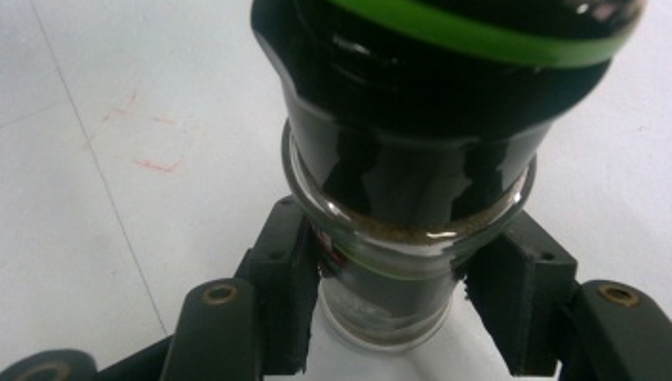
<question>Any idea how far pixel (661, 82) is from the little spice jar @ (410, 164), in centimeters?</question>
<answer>19.2</answer>
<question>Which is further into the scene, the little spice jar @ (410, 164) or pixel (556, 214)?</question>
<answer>pixel (556, 214)</answer>
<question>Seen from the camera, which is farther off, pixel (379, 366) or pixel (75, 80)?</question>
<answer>pixel (75, 80)</answer>
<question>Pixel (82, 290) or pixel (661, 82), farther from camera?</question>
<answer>pixel (661, 82)</answer>
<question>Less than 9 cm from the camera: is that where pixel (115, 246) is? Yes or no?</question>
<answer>No.</answer>
